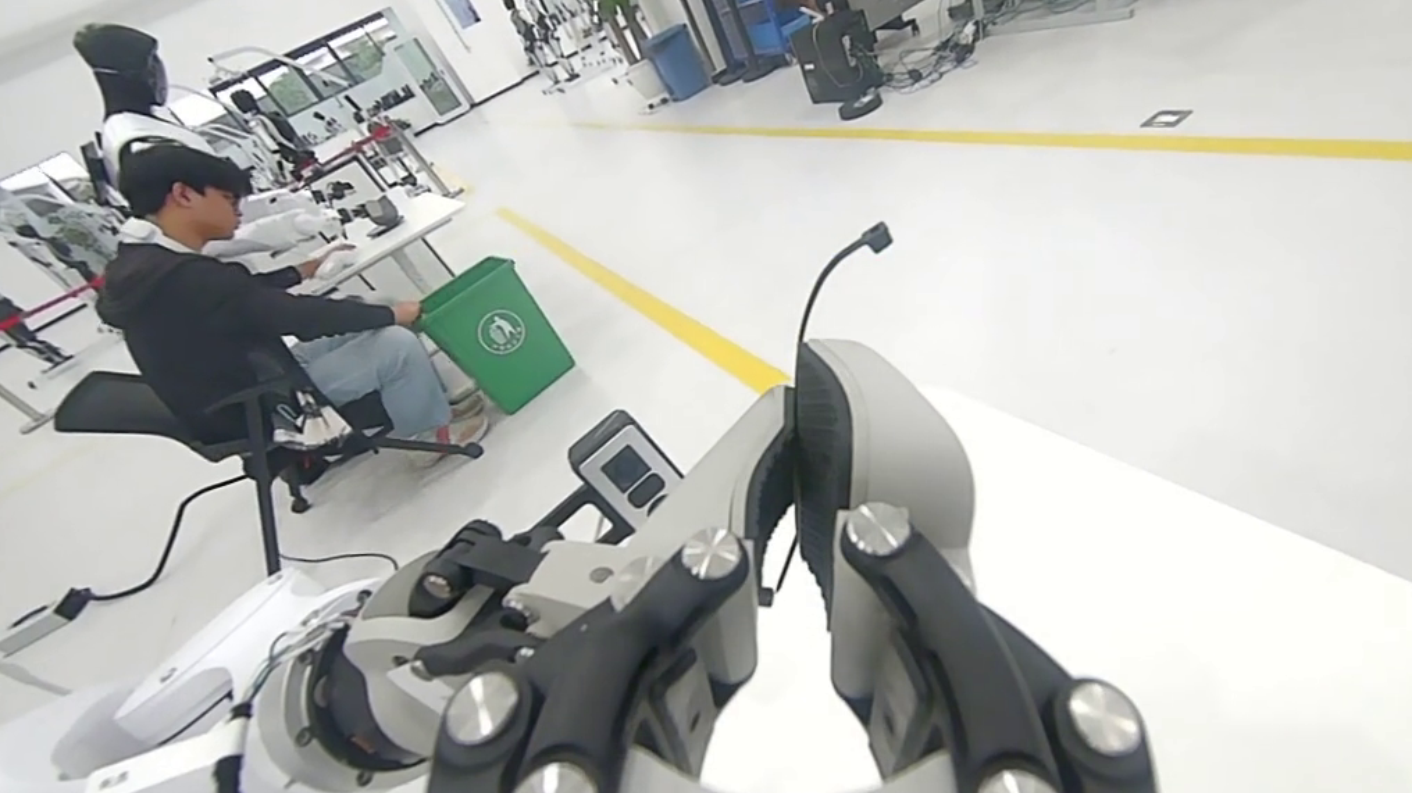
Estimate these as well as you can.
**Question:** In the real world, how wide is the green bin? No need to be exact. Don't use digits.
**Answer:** Thirty-three centimetres

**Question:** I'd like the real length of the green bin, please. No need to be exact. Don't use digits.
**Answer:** Fifty centimetres

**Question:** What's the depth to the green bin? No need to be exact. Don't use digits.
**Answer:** Two hundred fourteen centimetres

